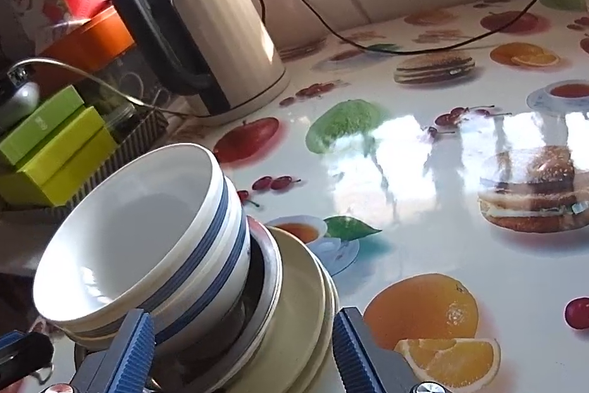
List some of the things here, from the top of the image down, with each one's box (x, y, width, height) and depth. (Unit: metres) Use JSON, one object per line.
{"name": "orange container", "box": [35, 6, 99, 92], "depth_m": 0.548}
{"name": "white bowl with blue stripes", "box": [34, 144, 217, 211], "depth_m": 0.196}

